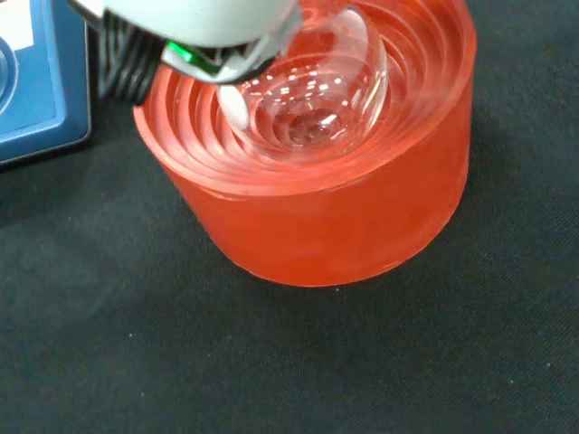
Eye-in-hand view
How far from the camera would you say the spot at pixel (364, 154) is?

Close to 142 mm.

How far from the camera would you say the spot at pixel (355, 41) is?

Close to 152 mm.

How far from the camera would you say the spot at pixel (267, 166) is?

Close to 153 mm.

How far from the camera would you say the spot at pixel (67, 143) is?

Close to 211 mm.

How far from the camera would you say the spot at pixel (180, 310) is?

Close to 173 mm.

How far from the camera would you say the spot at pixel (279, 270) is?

Close to 162 mm.

